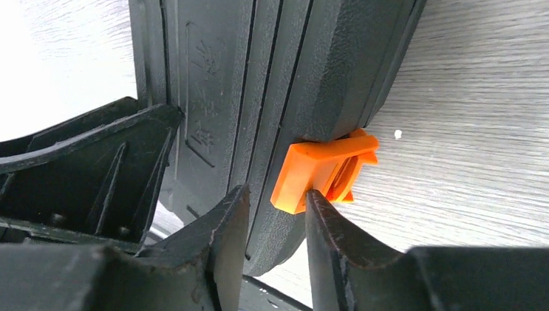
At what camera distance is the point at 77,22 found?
378 millimetres

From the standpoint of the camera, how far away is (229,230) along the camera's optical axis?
96 mm

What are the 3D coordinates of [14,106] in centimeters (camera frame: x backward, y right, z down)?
(-58.1, -46.9, -8.9)

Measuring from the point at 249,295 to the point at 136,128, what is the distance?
28.4 centimetres

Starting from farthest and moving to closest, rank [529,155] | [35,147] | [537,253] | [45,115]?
[45,115] → [35,147] → [529,155] → [537,253]

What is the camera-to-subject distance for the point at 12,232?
0.137 meters

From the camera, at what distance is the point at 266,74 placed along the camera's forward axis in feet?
0.436

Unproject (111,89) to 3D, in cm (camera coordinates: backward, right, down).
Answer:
(-39.3, -19.9, -8.0)

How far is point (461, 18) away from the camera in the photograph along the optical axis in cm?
13.5

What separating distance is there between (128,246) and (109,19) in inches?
10.57

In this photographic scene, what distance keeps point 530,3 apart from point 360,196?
5.20 inches

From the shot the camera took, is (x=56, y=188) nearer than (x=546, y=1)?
No

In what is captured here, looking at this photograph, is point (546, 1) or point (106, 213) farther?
point (106, 213)

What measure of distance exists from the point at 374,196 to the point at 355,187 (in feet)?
0.046

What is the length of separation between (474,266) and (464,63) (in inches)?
5.42

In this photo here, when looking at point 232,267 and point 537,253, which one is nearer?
point 537,253

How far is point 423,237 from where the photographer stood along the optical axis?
0.192m

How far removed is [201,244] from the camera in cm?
8.2

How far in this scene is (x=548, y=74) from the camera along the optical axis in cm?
12.4

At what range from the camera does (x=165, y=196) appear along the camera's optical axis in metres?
0.249

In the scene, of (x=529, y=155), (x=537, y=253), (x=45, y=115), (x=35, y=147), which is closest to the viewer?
(x=537, y=253)

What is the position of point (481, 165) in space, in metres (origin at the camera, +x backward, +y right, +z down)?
(-0.154, 0.102, 0.005)

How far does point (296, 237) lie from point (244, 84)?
3.61 inches
